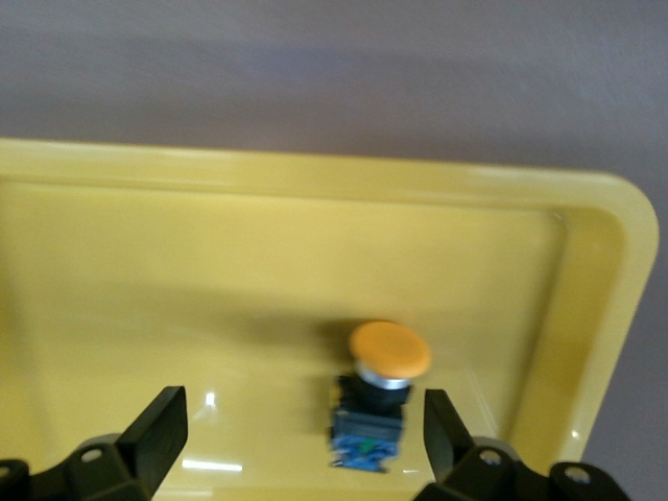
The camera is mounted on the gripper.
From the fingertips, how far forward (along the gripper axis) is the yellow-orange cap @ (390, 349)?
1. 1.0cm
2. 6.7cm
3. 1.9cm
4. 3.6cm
4
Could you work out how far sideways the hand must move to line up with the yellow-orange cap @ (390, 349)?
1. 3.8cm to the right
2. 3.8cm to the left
1
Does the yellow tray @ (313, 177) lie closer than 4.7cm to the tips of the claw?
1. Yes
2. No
2
